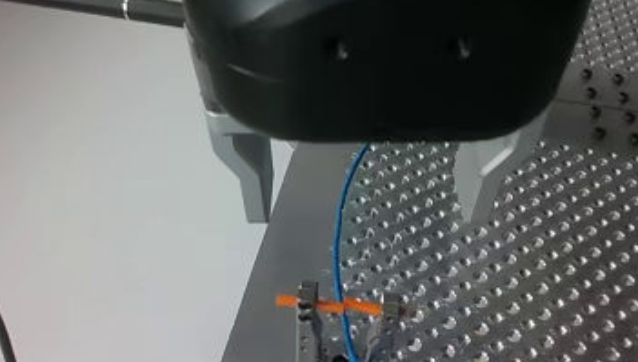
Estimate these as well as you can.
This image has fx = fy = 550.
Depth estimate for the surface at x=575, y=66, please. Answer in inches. 21.8 in.
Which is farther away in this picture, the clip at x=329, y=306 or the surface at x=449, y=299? The surface at x=449, y=299.
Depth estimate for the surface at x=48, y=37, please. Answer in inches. 64.1 in.
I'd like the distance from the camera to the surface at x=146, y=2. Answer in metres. 0.659 m.
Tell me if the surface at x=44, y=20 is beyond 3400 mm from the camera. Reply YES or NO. NO.
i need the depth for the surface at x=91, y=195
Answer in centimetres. 117.9 cm.
